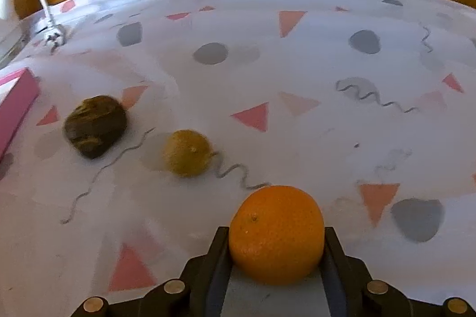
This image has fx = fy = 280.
What is the larger object in real life, the orange at (276,229) or the round fruit at (186,149)?
the orange

If the round fruit at (186,149) stays put, which way does the orange at (276,229) go to reach it, right or left?
left

When the round fruit at (186,149) is moved to the dark fruit at (96,123), does it go right or left in the photo?
left

With respect to the image's vertical axis, is the round fruit at (186,149) displaced down or up from the orange at (276,229)?
up

Tell me if the orange at (276,229) is up or down from the dark fruit at (96,123) in this photo.
down

depth check: moving the dark fruit at (96,123) to the orange at (276,229), does it go closer to the camera or farther from it?
closer

